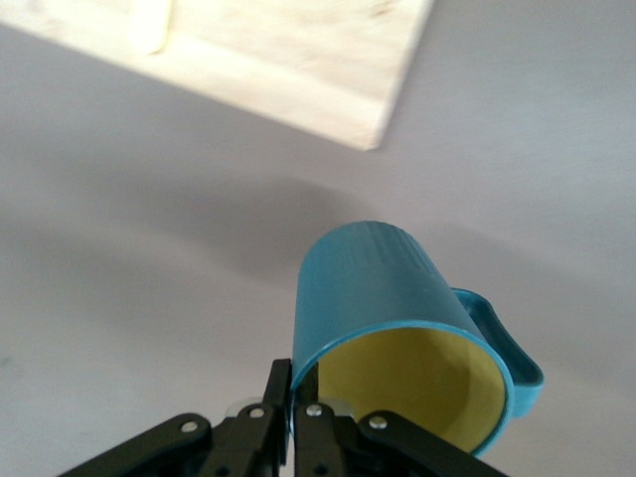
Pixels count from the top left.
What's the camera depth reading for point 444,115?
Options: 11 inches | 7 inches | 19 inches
11 inches
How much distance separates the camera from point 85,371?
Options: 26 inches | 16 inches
16 inches
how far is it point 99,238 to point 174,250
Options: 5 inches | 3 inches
3 inches
